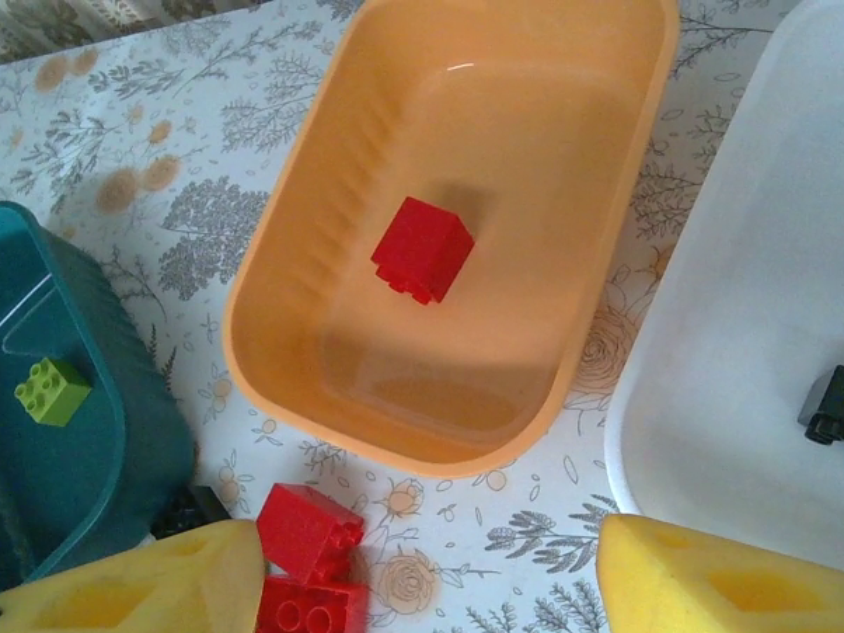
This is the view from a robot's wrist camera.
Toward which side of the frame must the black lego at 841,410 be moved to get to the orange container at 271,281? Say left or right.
Left
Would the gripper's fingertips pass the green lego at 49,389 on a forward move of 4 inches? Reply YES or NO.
NO
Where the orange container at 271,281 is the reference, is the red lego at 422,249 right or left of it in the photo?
Right
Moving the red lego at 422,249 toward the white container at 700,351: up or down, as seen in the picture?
Down
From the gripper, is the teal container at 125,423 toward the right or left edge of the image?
Left
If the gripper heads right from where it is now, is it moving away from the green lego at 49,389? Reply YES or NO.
YES
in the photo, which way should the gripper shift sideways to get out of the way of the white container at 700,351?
Left
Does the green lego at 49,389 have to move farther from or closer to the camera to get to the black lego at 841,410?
Closer
